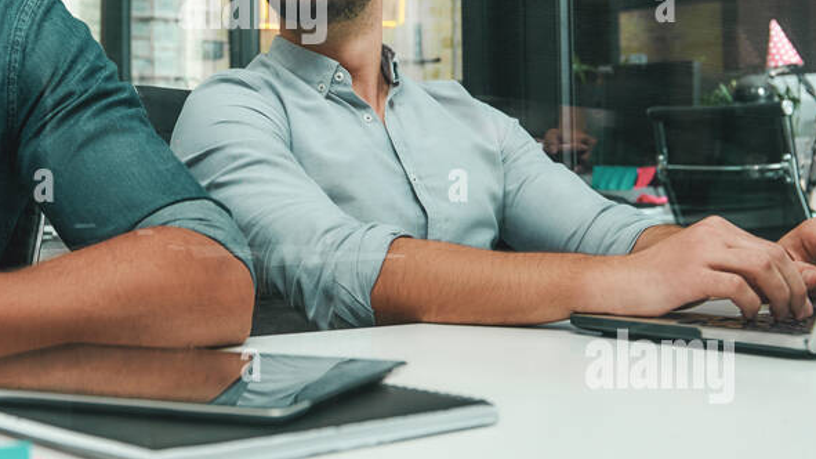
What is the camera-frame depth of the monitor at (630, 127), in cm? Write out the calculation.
Edges: (578, 95), (700, 95)
Actual size across the line of sight ≈ 26.4 cm
Apparent size = 700 - 578 = 122 px
Focal length ≈ 1210 px
Depth = focal length * actual size / apparent size = 1210 * 26.4 / 122 = 261.8 cm
